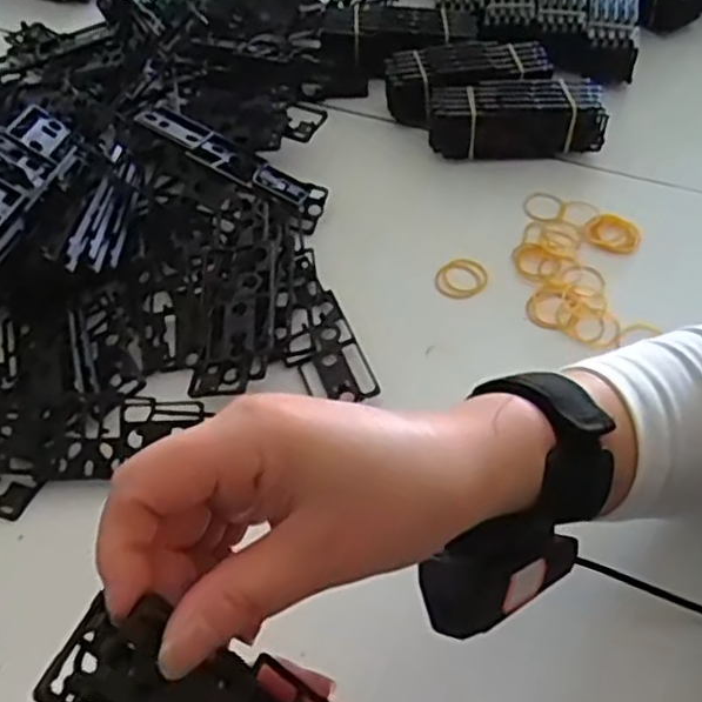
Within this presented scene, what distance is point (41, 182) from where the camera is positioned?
51.7 cm

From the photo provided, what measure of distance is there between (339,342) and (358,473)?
0.240 m

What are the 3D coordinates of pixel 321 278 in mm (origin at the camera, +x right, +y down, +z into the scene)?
(-18, -48, 501)

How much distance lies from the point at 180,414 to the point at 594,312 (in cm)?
25.5

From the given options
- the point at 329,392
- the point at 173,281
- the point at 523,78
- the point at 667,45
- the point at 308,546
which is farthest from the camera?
the point at 667,45

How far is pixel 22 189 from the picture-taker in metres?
0.502

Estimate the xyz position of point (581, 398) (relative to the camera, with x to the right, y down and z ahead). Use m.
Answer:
(0.085, 0.017, 0.278)

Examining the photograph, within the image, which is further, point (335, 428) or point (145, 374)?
point (145, 374)

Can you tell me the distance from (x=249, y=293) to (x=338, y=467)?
0.827 feet

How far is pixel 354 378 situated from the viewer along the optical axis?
45.3 centimetres

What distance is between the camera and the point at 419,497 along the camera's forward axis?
0.783 feet

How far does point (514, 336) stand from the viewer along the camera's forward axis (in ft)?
1.540

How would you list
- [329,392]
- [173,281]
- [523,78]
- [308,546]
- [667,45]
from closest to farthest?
[308,546] < [329,392] < [173,281] < [523,78] < [667,45]

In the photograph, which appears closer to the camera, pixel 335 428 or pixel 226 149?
pixel 335 428

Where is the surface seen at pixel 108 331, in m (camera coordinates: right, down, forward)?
(-0.144, -0.013, 0.482)

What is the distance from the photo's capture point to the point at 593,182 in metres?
0.557

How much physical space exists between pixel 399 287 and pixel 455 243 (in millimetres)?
54

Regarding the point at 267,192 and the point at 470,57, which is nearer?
the point at 267,192

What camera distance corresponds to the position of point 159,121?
53.7cm

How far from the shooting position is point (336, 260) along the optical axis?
1.667 ft

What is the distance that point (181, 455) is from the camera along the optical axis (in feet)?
0.726

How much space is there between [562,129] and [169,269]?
11.73 inches

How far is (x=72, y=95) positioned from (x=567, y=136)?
367mm
